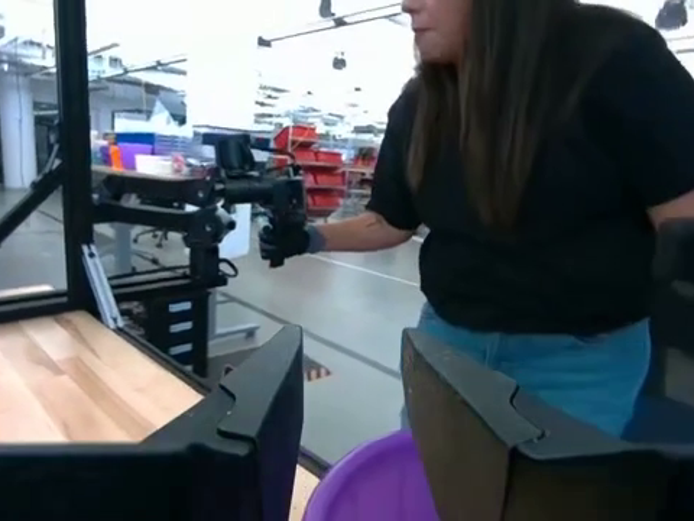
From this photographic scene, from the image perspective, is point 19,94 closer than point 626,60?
No

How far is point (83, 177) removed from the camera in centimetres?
71.9

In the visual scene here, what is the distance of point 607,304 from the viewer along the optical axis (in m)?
0.611

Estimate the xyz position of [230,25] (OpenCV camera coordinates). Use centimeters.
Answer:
(-120.4, -241.3, 472.5)

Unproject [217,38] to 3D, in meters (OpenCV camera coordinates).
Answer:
(-1.335, -2.275, 4.707)

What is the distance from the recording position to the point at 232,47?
475.1 centimetres

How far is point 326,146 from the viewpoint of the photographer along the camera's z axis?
5.225 meters

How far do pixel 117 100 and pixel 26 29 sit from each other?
104.8 cm

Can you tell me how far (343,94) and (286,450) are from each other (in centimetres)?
535.6

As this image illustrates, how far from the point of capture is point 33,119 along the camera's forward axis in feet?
14.337

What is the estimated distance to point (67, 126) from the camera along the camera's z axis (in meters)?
0.688

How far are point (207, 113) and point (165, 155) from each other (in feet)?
5.928

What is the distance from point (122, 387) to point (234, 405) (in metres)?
0.523

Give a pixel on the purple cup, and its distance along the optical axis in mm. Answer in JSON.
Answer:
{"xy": [373, 485], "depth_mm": 215}

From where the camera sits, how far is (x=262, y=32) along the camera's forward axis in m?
4.789

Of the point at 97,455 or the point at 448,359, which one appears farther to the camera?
the point at 448,359

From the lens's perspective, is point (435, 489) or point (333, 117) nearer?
point (435, 489)

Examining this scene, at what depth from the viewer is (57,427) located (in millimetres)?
423

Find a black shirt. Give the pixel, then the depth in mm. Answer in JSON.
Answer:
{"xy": [553, 172], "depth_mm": 584}
